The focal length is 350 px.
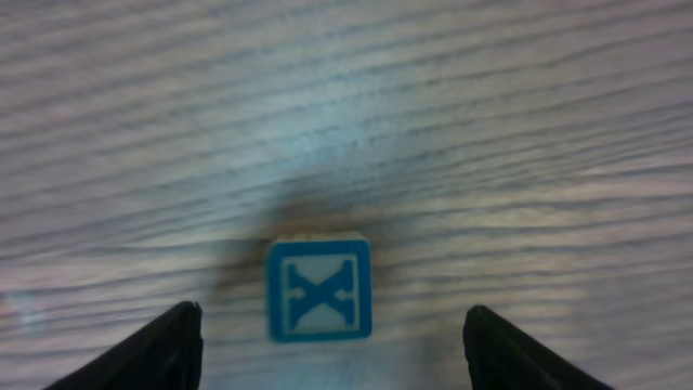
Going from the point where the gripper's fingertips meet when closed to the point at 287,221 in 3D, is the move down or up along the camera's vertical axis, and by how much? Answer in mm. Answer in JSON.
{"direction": "up", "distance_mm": 24}

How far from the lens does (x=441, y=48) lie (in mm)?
139

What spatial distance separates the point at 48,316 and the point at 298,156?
106 millimetres

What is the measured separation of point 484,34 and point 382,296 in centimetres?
11.1

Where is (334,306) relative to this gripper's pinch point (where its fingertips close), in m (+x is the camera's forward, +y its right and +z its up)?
(0.007, -0.002, 0.002)

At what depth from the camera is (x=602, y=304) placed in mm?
138

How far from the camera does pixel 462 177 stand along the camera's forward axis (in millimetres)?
137

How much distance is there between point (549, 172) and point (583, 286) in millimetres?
47

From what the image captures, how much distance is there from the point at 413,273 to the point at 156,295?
0.312 feet

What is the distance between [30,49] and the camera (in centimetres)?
12.8

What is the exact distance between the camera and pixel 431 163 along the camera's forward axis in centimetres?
13.6

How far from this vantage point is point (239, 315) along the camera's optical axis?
12.9 centimetres

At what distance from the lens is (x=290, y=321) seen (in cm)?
10.1

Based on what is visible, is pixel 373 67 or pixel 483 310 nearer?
pixel 483 310

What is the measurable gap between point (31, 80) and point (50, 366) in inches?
4.07

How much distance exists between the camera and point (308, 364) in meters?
0.130

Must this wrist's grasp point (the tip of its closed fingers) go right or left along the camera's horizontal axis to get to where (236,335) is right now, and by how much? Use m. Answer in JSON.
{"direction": "left", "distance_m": 0.039}

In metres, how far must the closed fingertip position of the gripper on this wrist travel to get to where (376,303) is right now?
0.040

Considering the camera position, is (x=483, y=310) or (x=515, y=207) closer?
(x=483, y=310)

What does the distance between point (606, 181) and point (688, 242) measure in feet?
0.136

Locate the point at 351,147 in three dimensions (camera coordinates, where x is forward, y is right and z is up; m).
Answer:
(0.134, 0.003, 0.017)

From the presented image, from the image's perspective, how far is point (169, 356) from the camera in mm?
71

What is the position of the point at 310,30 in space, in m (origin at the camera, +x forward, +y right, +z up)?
(0.135, -0.013, 0.063)

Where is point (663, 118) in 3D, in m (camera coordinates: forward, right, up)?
(0.143, 0.132, 0.031)

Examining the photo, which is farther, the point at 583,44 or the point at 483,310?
the point at 583,44
